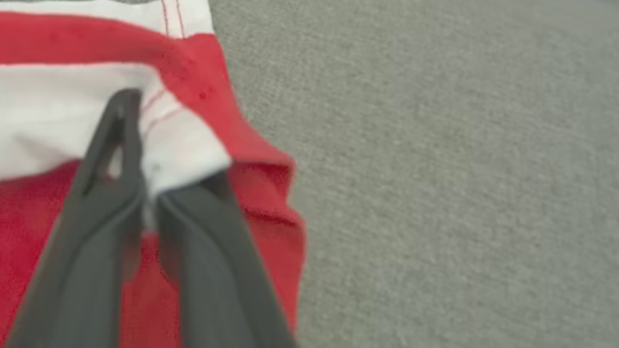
**Question:** Is the camera more than 16 cm away from the spot at (369, 175)?
[A] No
[B] Yes
**Answer:** [B] Yes

**Question:** What is the Euclidean distance between the spot at (353, 59) and the spot at (369, 175)?
[A] 1 cm
[B] 5 cm
[C] 2 cm
**Answer:** [B] 5 cm

**Question:** Any idea how far the spot at (422, 4) is from the spot at (518, 323)?
[A] 8 cm
[B] 13 cm
**Answer:** [B] 13 cm

**Question:** what is distance of the spot at (422, 4) to the camera
[A] 26 cm
[B] 36 cm
[C] 18 cm
[D] 52 cm
**Answer:** [A] 26 cm

**Question:** Please report the distance between the lens and the spot at (518, 323).
[A] 12 cm
[B] 19 cm
**Answer:** [B] 19 cm

